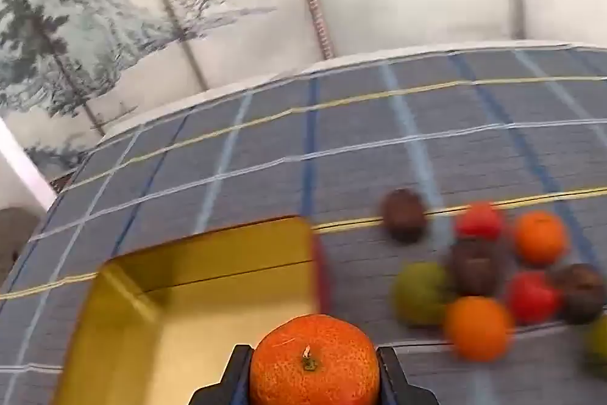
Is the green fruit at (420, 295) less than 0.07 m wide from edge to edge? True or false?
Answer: True.
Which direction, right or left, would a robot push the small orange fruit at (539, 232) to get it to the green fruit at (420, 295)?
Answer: left
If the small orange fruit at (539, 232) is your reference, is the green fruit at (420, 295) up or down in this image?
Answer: down
